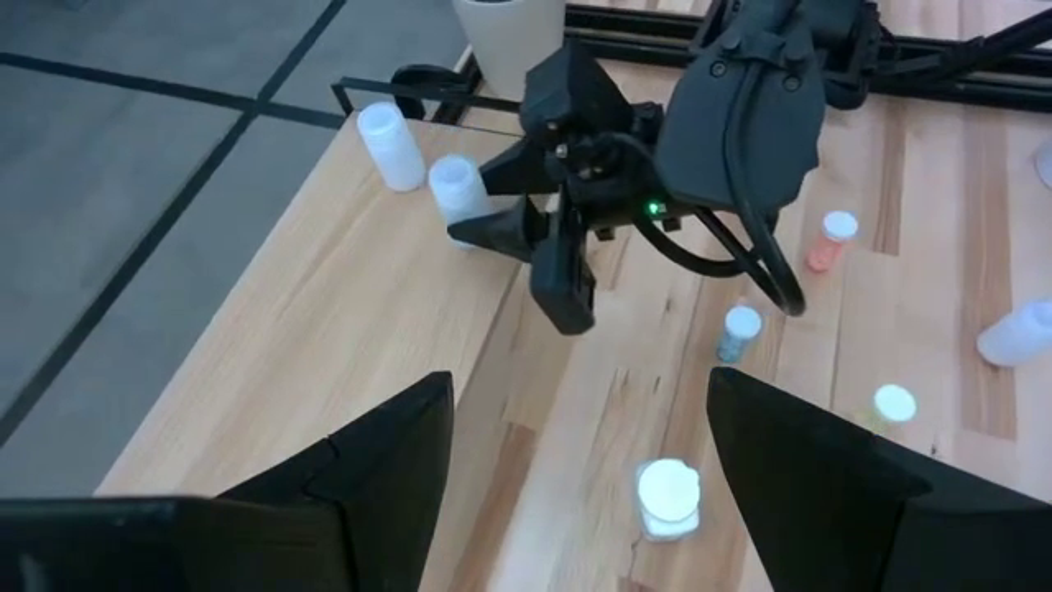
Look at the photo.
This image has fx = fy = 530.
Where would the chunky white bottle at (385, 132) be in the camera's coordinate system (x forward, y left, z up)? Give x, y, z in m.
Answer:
(0.365, 0.100, 0.116)
